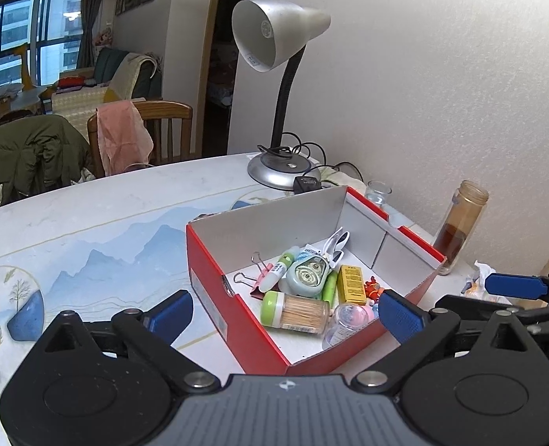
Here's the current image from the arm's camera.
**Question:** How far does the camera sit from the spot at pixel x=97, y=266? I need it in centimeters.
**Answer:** The camera is 39.7 cm from the spot at pixel x=97, y=266.

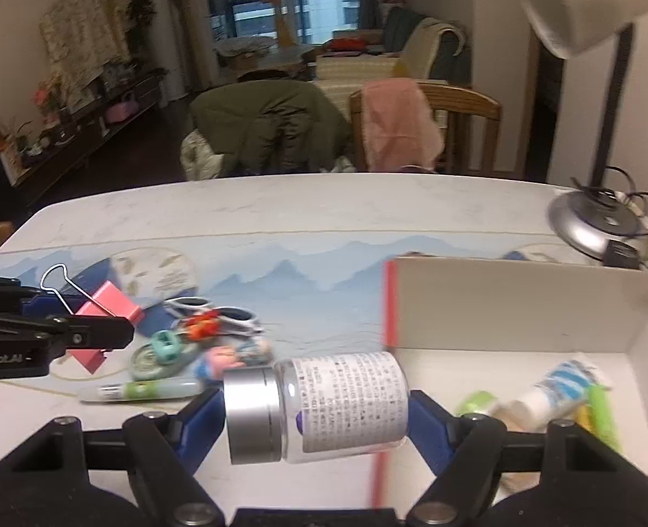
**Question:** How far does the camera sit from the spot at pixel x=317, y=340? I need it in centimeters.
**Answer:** The camera is 41.3 cm from the spot at pixel x=317, y=340.

